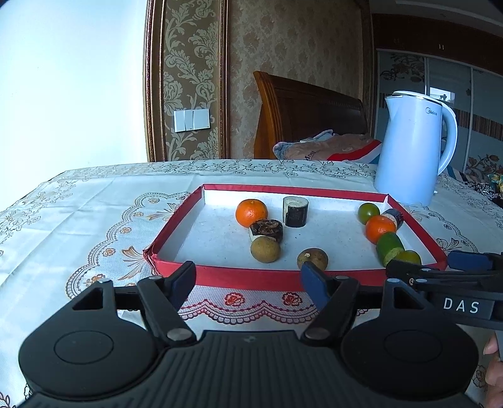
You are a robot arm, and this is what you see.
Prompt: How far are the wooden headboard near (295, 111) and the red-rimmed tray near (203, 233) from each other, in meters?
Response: Around 1.265 meters.

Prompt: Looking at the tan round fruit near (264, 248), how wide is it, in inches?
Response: Something like 1.3 inches.

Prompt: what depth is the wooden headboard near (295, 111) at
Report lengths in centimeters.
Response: Somewhere near 134.2 centimeters.

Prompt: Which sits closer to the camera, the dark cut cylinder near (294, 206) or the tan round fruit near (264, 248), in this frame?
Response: The tan round fruit, by the look of it.

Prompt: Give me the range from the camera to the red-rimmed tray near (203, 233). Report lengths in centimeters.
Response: I'd estimate 30.3 centimeters.

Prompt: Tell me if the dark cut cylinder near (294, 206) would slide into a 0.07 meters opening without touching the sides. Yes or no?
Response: yes

